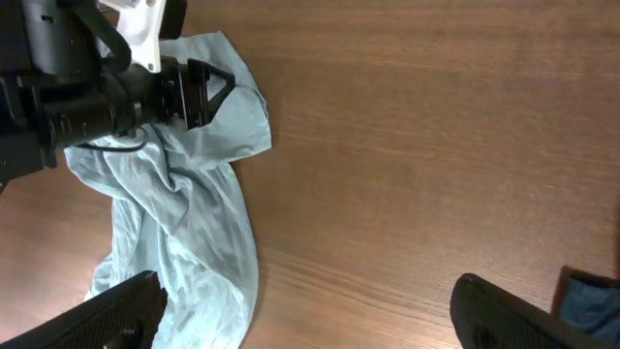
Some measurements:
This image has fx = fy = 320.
**Question:** In which lateral direction, left or right, does the navy cloth garment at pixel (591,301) sit relative to the gripper?
**Answer:** Right.

**Question:** Estimate the camera's range to the navy cloth garment.
**Answer:** 11.6in.

**Question:** Compute the up-down displacement of the navy cloth garment from the gripper's pointing axis in the gripper's own frame.
**Answer:** 6.3in down.

